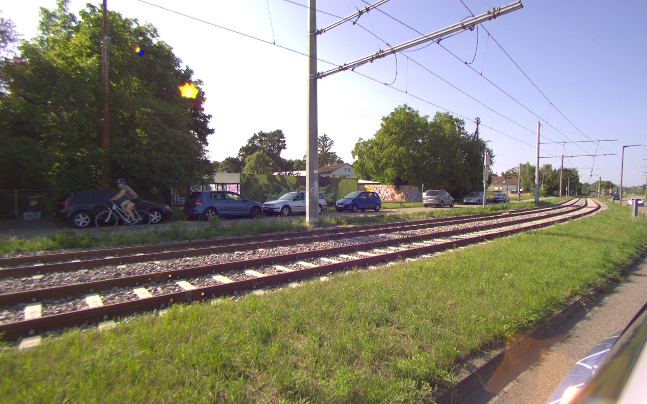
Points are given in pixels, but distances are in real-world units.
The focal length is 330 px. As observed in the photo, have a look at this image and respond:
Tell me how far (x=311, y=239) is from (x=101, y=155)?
10716 millimetres

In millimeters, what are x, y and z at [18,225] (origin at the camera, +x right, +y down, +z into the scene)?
(-11628, 1015, 12934)

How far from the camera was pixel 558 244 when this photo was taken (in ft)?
27.0

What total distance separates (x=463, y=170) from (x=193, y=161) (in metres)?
38.2

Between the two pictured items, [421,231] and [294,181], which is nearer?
[421,231]

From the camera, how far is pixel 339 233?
12820mm

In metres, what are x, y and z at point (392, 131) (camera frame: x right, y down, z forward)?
(9.93, -8.69, 45.36)

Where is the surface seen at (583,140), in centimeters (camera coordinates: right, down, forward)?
(3103, -655, 3926)

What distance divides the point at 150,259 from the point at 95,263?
98cm

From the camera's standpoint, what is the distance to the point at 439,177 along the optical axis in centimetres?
4598

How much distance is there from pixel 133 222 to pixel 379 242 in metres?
8.79

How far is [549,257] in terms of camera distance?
21.6 ft

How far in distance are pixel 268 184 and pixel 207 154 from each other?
8.79 m

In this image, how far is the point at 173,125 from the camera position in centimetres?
2017

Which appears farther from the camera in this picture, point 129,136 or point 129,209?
point 129,136

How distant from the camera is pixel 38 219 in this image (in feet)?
45.9

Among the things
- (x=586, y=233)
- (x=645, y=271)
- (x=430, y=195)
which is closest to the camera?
(x=645, y=271)

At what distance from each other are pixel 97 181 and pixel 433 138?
39.6 meters

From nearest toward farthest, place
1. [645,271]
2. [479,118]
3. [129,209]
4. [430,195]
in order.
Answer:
1. [645,271]
2. [129,209]
3. [430,195]
4. [479,118]

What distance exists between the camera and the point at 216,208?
639 inches

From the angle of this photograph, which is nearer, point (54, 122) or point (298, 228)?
point (298, 228)

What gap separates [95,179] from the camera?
16.4 metres

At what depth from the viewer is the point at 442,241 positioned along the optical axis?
417 inches
